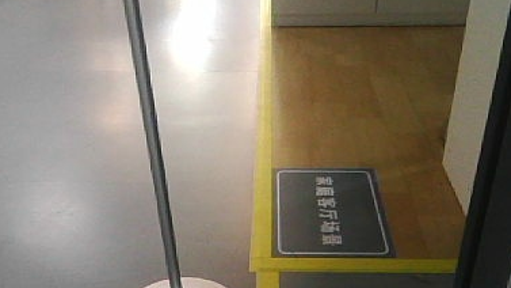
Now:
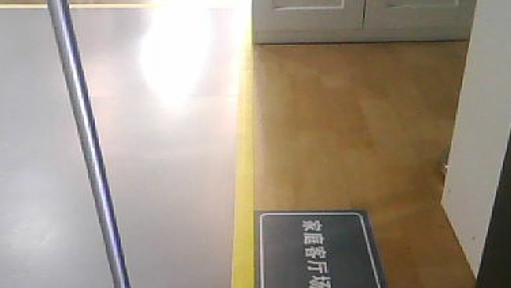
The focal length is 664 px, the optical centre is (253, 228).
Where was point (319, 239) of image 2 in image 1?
[330, 192]
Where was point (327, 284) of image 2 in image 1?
[336, 228]
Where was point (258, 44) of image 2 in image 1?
[276, 26]
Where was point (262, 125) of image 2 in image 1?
[280, 97]
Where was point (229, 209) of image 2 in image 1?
[250, 167]
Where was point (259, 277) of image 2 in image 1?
[276, 222]
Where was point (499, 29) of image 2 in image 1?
out of view
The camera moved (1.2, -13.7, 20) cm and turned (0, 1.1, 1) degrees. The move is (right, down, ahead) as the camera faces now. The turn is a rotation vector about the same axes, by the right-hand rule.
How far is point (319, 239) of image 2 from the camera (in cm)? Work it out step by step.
Same point in image 1: (330, 192)
Lens distortion: small
With the camera's turn undone = (330, 192) rotated by (0, -1.1, -1) degrees = (316, 191)
Parallax in y = 191 - 239 = -48 px
Pixels from centre = 191 - 228 = -37 px
Depth = (focal length * move down - pixels from centre * move ahead) / parallax = (664 * (-13.7) - (-37) * 20) / (-48) = (-9096.8 - (-740)) / (-48) = -8356.8 / (-48) = 174.1 cm
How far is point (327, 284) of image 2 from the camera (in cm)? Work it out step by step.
Same point in image 1: (336, 228)
Lens distortion: small
With the camera's turn undone = (336, 228) rotated by (0, -1.1, -1) degrees = (323, 227)
Parallax in y = 227 - 284 = -57 px
Pixels from centre = 227 - 228 = -1 px
Depth = (focal length * move down - pixels from centre * move ahead) / parallax = (664 * (-13.7) - (-1) * 20) / (-57) = (-9096.8 - (-20)) / (-57) = -9076.8 / (-57) = 159.2 cm
